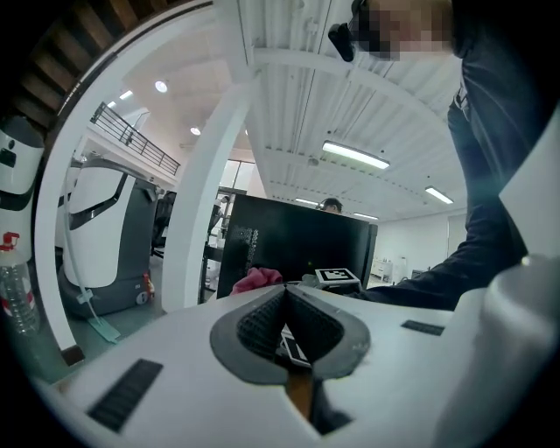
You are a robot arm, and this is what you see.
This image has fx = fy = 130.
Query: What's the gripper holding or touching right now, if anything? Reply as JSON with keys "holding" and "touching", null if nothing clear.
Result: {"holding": null, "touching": null}
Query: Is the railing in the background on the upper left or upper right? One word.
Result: Left
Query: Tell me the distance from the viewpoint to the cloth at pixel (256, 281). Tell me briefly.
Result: 0.26 m, roughly.
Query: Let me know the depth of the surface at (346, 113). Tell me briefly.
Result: Approximately 1.47 m.
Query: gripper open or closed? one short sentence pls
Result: The gripper looks closed or nearly so, with the finger tips meeting at the far end.
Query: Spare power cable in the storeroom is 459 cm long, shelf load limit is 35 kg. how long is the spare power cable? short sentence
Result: The spare power cable is 459 cm long.
